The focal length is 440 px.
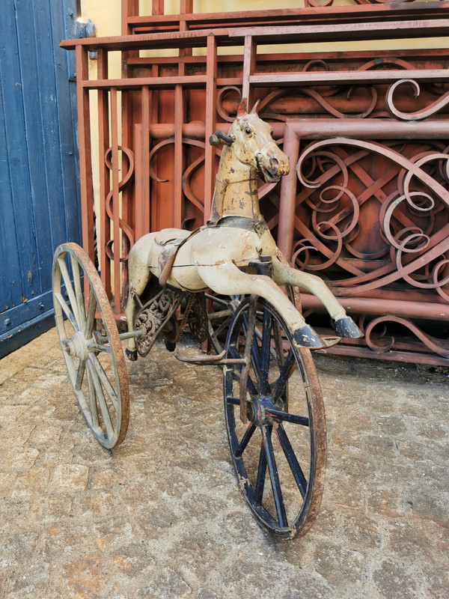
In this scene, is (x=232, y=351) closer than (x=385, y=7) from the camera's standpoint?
Yes

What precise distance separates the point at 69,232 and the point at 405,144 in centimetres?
265

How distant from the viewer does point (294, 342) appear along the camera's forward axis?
54.1 inches

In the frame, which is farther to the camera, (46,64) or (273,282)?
(46,64)

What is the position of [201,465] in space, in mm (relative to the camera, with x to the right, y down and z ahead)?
(-104, 758, 1998)

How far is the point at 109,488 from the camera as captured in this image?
1.84 meters

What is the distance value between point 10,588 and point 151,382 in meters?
1.38

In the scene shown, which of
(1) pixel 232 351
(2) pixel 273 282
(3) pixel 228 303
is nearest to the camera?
(2) pixel 273 282

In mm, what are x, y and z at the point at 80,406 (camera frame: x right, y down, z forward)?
(-740, 552, 2244)

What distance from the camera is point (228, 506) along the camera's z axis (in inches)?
69.9

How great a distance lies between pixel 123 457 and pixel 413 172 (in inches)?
84.6

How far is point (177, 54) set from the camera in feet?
9.92

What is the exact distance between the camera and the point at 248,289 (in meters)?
1.54

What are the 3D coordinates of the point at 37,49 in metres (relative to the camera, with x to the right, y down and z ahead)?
(-1.33, -1.78, 3.11)

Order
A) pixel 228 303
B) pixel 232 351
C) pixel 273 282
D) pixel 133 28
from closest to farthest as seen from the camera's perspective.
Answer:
pixel 273 282, pixel 232 351, pixel 228 303, pixel 133 28

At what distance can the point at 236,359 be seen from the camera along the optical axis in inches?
70.1

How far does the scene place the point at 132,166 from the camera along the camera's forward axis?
2951mm

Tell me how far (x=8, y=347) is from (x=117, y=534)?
1921 mm

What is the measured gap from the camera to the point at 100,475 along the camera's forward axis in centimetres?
191

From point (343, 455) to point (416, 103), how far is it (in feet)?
6.75

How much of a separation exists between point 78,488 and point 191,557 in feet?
1.93

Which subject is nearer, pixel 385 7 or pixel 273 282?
pixel 273 282

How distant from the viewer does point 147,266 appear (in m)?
2.20
